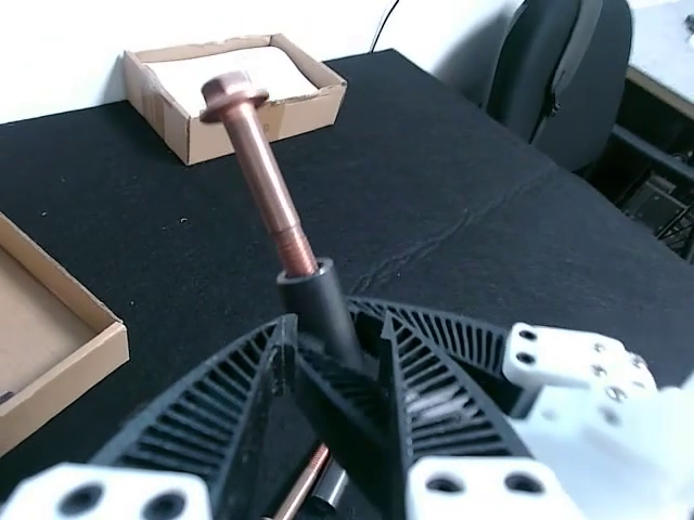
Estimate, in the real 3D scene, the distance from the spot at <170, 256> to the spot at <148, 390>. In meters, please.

0.101

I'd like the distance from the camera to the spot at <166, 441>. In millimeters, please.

86

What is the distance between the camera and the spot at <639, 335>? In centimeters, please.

41.9

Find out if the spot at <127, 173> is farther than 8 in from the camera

Yes.

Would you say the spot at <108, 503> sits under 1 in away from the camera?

No.

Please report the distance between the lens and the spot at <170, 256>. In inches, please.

14.3

